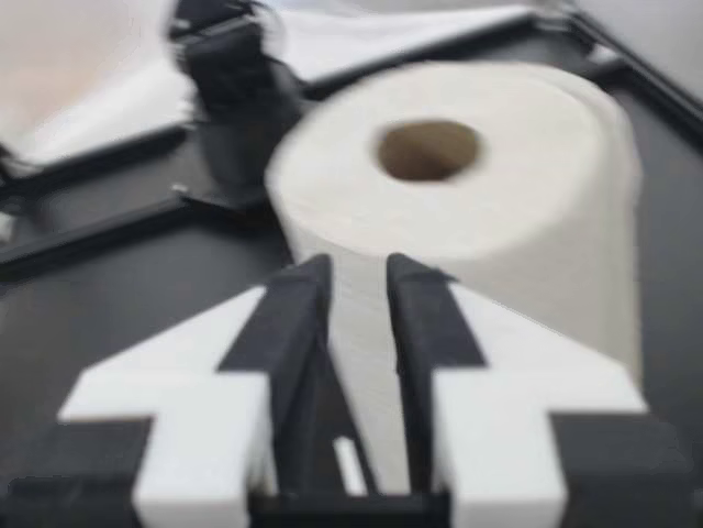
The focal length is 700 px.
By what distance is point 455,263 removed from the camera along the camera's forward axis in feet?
0.757

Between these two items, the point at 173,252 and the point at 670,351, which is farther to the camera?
the point at 173,252

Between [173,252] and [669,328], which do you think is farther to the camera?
[173,252]

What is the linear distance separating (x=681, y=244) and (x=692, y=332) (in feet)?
0.347

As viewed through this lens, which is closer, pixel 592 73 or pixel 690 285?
pixel 690 285

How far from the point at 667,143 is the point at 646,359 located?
0.993 feet

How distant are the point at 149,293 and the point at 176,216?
130 mm

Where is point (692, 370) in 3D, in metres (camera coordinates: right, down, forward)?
(0.246, 0.069, 0.500)

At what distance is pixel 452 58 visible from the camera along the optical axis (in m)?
0.992

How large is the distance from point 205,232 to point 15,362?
0.742 ft

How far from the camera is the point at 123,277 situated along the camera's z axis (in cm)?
71.9

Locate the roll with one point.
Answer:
(472, 187)

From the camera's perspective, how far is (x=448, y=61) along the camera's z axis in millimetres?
991

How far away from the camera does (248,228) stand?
0.745 metres

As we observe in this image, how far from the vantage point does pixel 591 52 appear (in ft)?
2.981

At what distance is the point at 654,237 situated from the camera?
61.4 centimetres

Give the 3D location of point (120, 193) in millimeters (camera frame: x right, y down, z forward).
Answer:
(-280, -100, 861)

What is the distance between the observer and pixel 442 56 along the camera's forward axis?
99.4 cm
